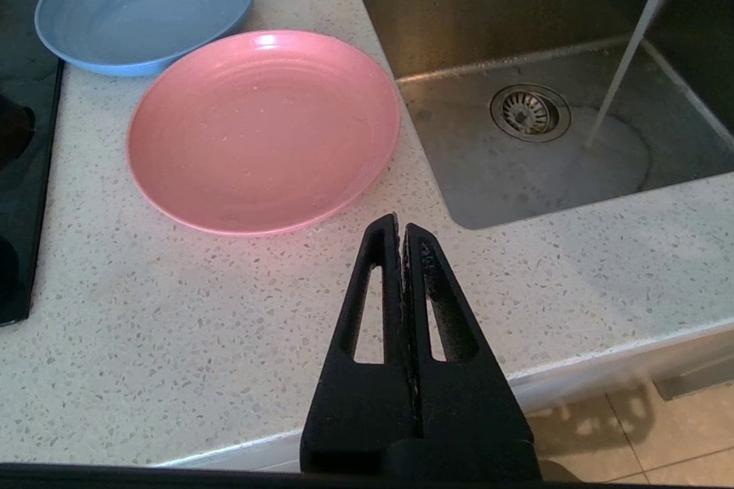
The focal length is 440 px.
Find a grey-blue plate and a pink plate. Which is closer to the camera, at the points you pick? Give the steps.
Grey-blue plate: pixel (121, 38), depth ≈ 43.8 cm
Pink plate: pixel (266, 126), depth ≈ 37.0 cm
Comparison: 37.0 < 43.8
Closer: pink plate
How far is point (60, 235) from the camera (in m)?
0.325
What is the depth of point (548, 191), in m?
0.566
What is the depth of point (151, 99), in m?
0.355
